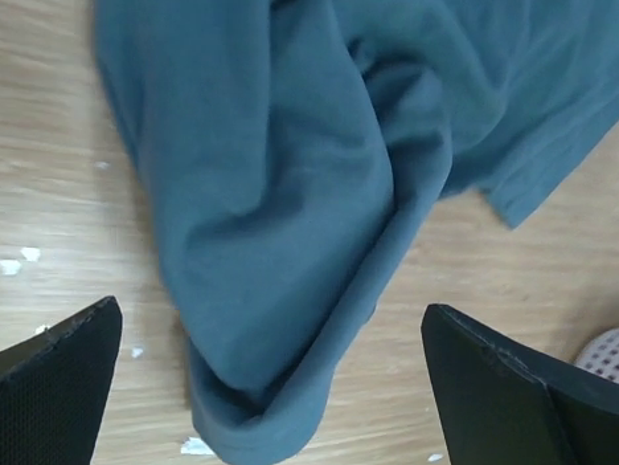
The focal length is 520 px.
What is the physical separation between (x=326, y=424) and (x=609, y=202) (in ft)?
1.018

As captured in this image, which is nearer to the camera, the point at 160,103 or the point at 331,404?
the point at 160,103

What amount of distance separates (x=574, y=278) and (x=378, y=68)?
0.309 m

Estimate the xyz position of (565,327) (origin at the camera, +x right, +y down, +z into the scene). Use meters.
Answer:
(0.238, 0.089, 0.489)

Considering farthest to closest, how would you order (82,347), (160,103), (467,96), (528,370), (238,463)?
(467,96), (238,463), (160,103), (82,347), (528,370)

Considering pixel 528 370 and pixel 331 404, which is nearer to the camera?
pixel 528 370

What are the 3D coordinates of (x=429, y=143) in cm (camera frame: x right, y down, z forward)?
(5.9, -4.4, 26.2)

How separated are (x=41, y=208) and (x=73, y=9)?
0.281 feet

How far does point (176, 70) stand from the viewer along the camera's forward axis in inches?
8.18

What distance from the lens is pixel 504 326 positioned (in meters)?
0.438

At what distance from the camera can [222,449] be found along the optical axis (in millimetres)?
253

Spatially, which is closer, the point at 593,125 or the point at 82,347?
the point at 82,347

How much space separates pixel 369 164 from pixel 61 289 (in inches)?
6.16

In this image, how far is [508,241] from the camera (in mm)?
405

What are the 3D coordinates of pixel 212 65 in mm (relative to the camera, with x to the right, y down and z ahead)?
(-39, -67, 210)

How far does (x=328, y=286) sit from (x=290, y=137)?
7.0 centimetres

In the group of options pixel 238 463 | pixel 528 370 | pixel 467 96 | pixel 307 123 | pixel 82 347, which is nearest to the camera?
pixel 528 370

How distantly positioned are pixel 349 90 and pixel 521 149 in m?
0.184

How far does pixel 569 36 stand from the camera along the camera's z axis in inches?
14.31

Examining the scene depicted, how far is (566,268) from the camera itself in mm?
457

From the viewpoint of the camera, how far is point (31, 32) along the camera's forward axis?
8.09 inches

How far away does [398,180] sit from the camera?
255 millimetres

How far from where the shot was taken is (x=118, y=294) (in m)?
0.258
